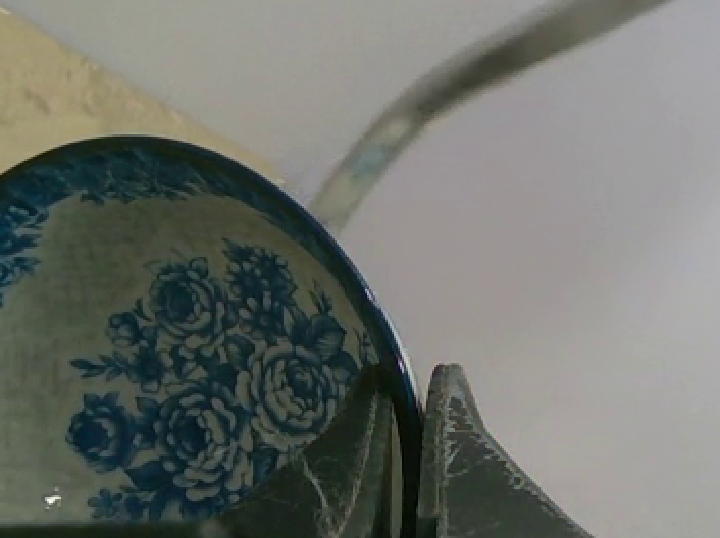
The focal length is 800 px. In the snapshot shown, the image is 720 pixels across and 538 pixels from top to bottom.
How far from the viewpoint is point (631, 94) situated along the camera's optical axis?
852 millimetres

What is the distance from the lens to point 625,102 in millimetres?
853

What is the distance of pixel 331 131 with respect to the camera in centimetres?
88.9

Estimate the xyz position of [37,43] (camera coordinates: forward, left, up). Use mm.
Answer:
(562, 217, 153)

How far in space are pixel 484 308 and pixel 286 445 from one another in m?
0.71

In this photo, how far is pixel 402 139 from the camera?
18.8cm

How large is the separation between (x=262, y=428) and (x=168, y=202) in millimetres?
51

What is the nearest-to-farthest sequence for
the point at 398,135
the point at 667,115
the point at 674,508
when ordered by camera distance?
the point at 398,135
the point at 674,508
the point at 667,115

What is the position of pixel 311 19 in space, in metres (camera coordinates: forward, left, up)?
(0.686, 0.041, 0.215)

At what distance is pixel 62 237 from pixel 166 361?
0.110 ft

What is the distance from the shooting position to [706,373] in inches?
30.60

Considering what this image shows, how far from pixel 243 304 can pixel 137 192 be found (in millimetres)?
30

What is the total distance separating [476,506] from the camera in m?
0.08

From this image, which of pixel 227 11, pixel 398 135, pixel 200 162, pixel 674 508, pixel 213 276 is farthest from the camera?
pixel 674 508

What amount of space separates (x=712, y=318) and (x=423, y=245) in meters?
0.32

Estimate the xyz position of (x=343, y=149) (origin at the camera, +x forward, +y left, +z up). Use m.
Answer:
(0.946, 0.018, 0.141)

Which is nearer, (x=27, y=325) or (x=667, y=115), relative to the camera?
(x=27, y=325)

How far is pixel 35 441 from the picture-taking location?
18.4 cm

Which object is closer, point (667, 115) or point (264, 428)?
point (264, 428)

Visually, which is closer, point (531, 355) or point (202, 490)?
point (202, 490)

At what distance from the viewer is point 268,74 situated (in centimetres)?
74.0

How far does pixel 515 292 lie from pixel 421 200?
0.15 m

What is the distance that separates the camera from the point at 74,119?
563mm
